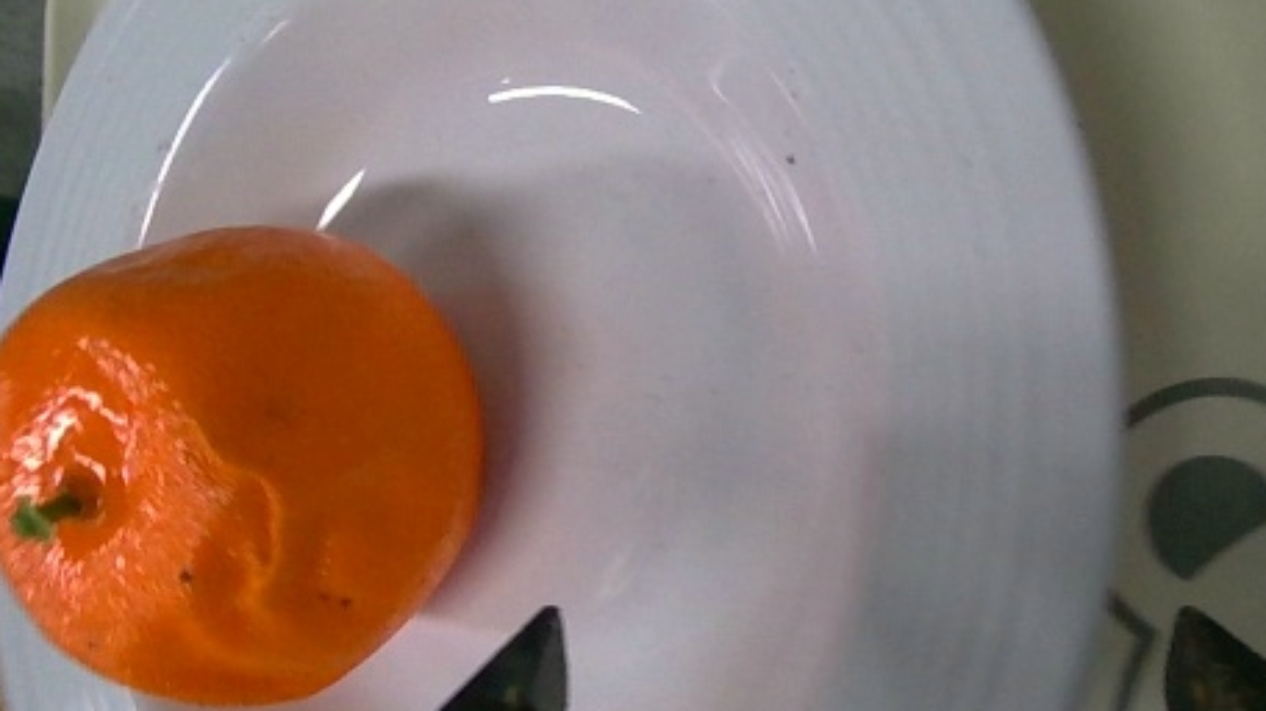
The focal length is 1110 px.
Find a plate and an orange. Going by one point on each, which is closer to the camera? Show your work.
Plate: at (589, 12), depth ≈ 18.3 cm
Orange: at (226, 431), depth ≈ 14.9 cm
Compare the depths: 14.9 < 18.3
Closer: orange
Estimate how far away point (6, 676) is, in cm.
24.3
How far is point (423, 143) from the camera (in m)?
0.209
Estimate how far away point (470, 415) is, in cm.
18.4
